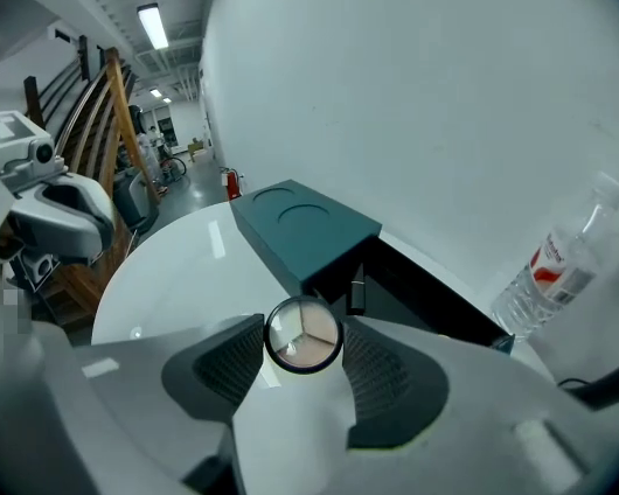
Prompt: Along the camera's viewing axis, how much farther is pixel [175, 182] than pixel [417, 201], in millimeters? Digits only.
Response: 2631

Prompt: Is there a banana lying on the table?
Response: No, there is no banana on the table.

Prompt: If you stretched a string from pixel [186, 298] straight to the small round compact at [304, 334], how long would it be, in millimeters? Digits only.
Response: 239

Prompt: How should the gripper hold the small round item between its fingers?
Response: Grip it gently but steadily by its rim so it doesn't slip or crack.

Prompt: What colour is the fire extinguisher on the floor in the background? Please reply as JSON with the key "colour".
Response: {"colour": "red"}

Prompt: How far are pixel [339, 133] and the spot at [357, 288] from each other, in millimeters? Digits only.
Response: 330

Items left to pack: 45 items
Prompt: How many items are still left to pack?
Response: There are 45 items left to pack.

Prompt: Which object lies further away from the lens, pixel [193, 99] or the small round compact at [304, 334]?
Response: pixel [193, 99]

